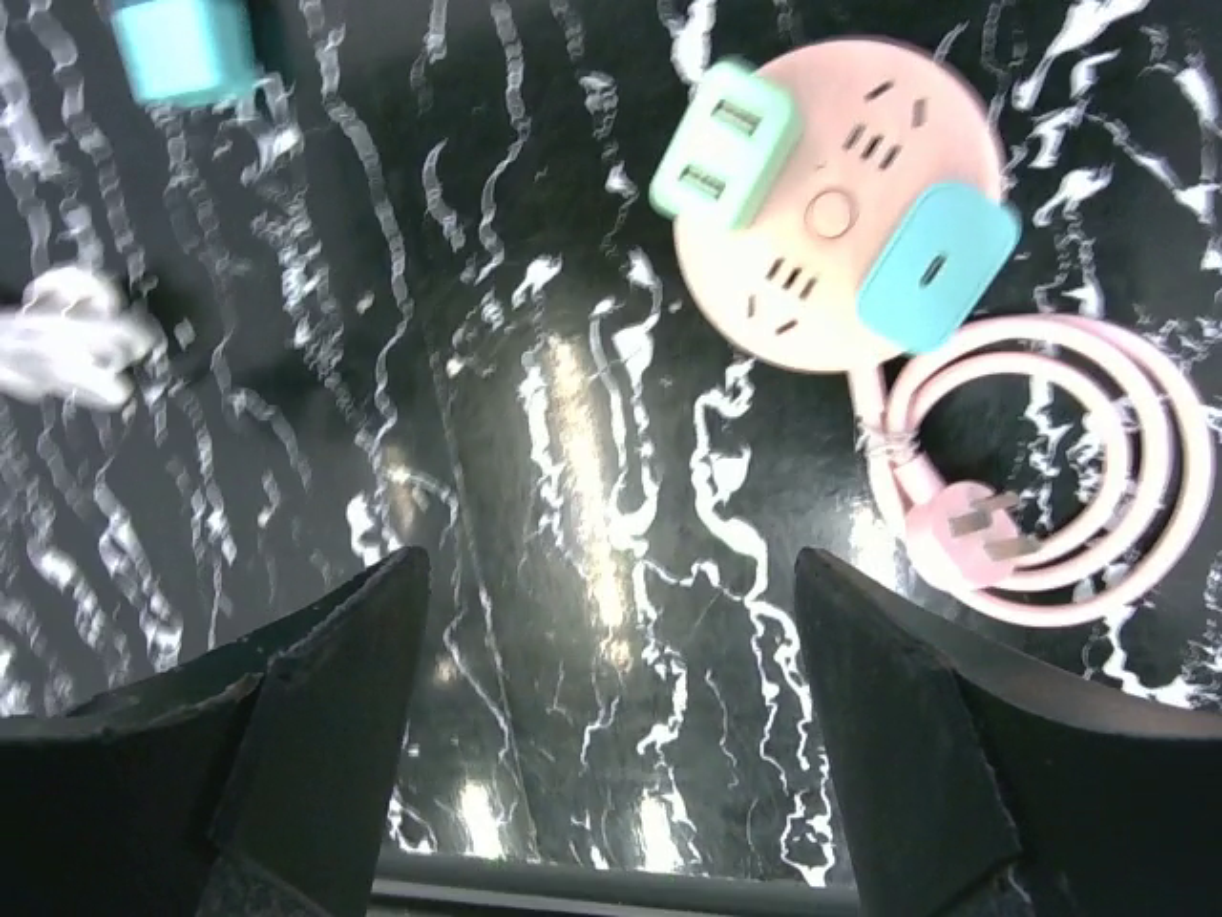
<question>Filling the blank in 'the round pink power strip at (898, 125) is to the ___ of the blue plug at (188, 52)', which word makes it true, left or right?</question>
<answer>right</answer>
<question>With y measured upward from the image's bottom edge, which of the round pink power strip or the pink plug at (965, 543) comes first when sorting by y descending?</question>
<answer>the round pink power strip</answer>
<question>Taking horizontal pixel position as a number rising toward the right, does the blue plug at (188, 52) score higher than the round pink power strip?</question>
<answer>no</answer>
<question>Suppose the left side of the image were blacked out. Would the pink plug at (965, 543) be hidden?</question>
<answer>no</answer>
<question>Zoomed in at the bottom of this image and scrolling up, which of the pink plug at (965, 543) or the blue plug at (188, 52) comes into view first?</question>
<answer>the pink plug</answer>
